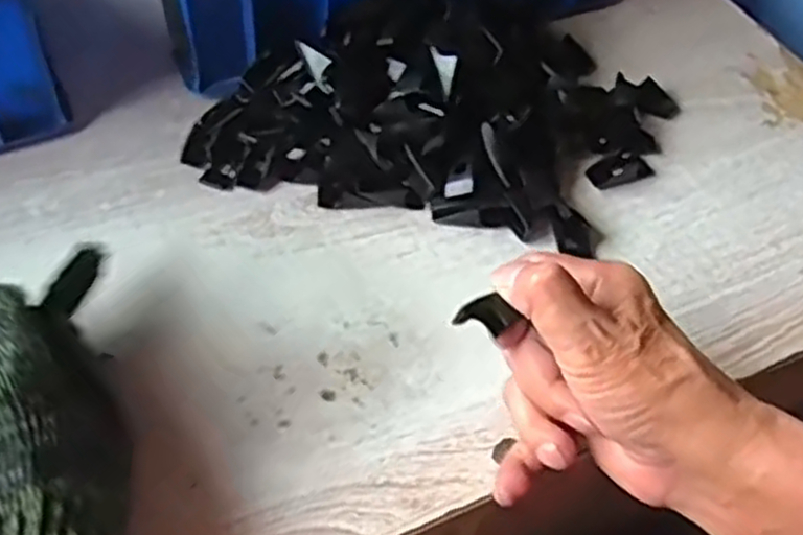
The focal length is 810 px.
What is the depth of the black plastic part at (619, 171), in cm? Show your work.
Edge pixels: (586, 177), (647, 162)
Physical size ≈ 3.9 cm
Apparent size = √((647 − 586)² + (177 − 162)²) = 63 px
Distance = focal length × physical size ÷ apparent size = 810 × 3.9 ÷ 63 = 50.1 cm
